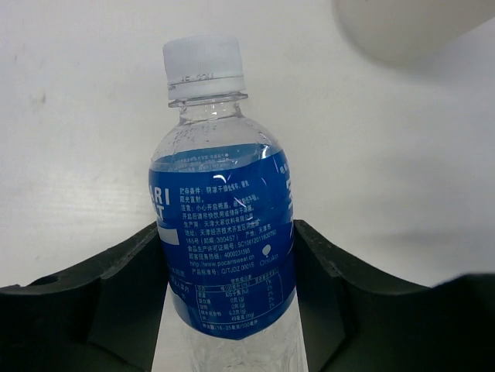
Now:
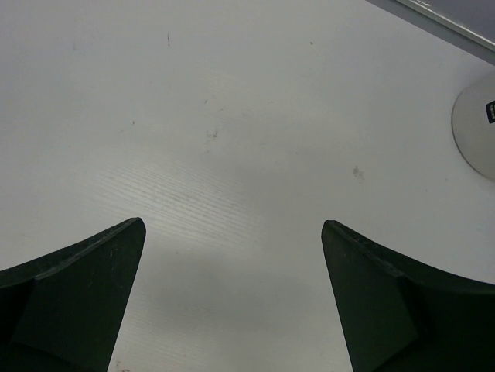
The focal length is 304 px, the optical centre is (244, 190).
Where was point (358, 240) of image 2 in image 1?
on the gripper
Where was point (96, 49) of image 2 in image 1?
out of view
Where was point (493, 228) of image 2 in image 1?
[394, 123]
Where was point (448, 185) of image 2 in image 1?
[338, 91]
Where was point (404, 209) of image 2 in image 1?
[297, 130]
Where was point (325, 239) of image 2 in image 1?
on the gripper
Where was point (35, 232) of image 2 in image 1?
out of view
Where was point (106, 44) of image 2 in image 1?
out of view
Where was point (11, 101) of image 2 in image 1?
out of view
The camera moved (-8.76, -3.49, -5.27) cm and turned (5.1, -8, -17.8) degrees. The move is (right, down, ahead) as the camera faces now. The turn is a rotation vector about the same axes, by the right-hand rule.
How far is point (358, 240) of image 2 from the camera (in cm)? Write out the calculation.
Same point in image 1: it moves with the camera, so can't triangulate
Depth by eye ≈ 11.2 cm
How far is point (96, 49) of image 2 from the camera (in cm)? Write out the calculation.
Same point in image 1: out of view, so can't triangulate
Depth by eye ≈ 35.0 cm
